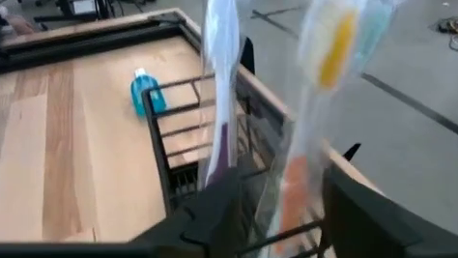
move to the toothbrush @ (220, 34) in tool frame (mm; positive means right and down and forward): [-23, -47, +29]
